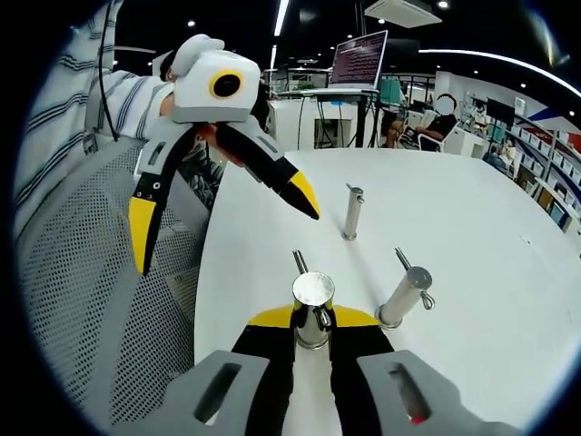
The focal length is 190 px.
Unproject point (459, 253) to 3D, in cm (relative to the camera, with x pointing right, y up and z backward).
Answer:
(21.1, -4.3, -19.3)

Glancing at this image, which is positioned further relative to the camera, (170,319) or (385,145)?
(385,145)

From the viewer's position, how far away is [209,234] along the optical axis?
231 millimetres

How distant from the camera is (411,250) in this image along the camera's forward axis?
206 mm

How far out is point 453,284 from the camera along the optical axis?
15.9cm

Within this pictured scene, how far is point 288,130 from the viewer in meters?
1.87

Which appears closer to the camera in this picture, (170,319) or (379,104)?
(170,319)

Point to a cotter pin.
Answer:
[299,262]

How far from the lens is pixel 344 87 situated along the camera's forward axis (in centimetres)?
59.2

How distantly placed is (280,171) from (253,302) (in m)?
0.12

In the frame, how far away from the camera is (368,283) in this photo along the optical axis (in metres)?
0.17

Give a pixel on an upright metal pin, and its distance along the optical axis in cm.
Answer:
[313,292], 8.5 cm

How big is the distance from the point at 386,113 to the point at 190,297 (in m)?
2.65

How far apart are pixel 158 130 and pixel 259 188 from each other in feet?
0.71

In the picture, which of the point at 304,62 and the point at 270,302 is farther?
the point at 304,62

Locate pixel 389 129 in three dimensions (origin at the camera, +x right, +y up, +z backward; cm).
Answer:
(102.1, 108.9, -191.2)

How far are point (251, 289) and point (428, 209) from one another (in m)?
0.29

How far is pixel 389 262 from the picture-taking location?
0.19 m

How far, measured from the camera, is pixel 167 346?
11.9cm
